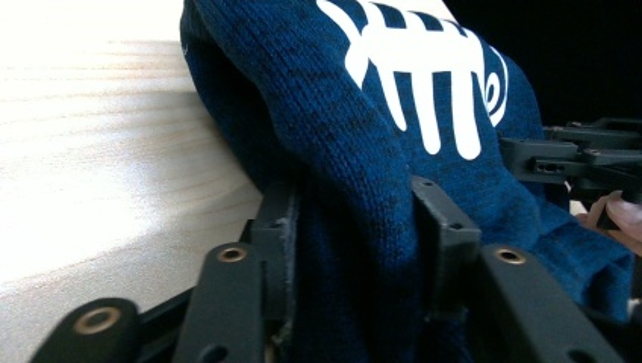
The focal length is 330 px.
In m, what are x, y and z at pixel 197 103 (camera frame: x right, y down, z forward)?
(-0.044, -0.028, 0.117)

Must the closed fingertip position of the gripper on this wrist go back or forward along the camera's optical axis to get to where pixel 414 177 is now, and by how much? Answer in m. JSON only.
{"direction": "back", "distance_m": 0.021}

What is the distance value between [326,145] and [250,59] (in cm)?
2.5

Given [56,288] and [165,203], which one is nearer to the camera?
[56,288]

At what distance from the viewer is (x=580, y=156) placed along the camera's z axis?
0.589ft

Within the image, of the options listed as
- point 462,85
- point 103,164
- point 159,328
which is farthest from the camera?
point 462,85

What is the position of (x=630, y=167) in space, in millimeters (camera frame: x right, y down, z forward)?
(161, -8, 170)

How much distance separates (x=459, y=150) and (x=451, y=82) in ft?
0.076

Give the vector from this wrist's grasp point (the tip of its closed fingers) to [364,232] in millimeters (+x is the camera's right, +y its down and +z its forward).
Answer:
(0, 4, -40)

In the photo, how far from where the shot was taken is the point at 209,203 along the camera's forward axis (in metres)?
0.103

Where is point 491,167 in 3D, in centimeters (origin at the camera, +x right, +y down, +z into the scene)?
(6.1, -0.5, 11.8)

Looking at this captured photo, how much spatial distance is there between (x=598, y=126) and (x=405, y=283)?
0.228 metres

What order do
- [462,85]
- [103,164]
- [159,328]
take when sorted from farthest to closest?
[462,85] → [103,164] → [159,328]

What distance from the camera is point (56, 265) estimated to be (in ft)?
0.248

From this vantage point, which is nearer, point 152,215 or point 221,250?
point 221,250

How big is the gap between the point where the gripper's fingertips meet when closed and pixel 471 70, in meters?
0.067

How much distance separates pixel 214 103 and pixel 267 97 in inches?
1.03

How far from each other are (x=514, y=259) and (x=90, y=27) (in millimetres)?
138

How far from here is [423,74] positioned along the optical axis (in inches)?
4.06

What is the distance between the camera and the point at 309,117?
7.1cm

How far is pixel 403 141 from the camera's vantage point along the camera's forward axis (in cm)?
9.7

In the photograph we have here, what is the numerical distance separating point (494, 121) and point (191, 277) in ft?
0.576

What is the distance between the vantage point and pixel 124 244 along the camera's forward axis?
0.280ft

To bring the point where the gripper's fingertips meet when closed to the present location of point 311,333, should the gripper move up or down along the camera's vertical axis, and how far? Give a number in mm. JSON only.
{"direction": "down", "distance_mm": 28}

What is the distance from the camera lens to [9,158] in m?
0.080

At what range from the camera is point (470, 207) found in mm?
104
